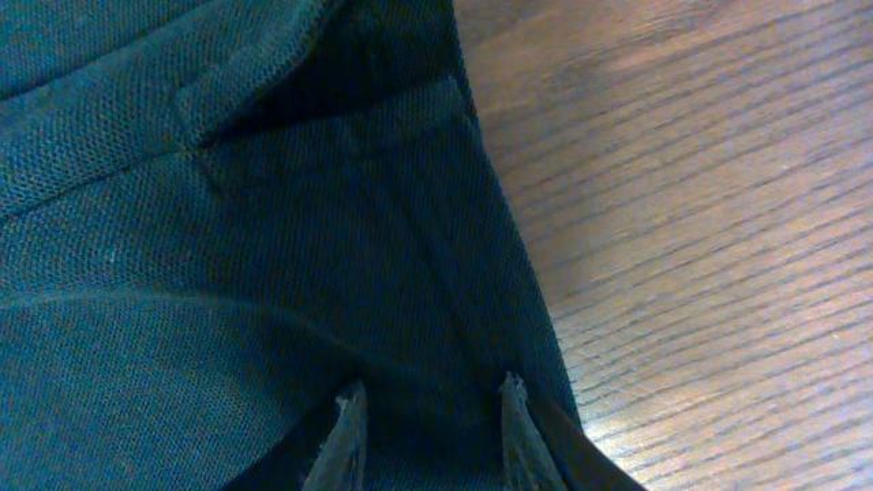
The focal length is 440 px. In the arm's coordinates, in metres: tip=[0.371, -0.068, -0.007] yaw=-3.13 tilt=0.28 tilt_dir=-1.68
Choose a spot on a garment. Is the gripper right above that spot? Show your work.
Garment: at (262, 250)
Going straight down, the gripper lands at: (431, 405)
Error right in the picture ≈ -0.034 m
Error up in the picture ≈ 0.034 m
Picture right, in the arm's axes = (cos(yaw), sin(yaw)) = (cos(-3.13), sin(-3.13)) = (-1.000, -0.012)
Picture up, in the arm's axes = (-sin(yaw), cos(yaw)) = (0.012, -1.000)
Move = error right · picture right + error up · picture up = -0.034 · (-1.000, -0.012) + 0.034 · (0.012, -1.000) = (0.034, -0.034) m
New position = tip + move = (0.371, -0.068) + (0.034, -0.034) = (0.405, -0.102) m
Distance to move = √(0.034² + (-0.034)²) = 0.048 m
Lined up (within 0.02 m)? 0.048 ≥ 0.02, so no
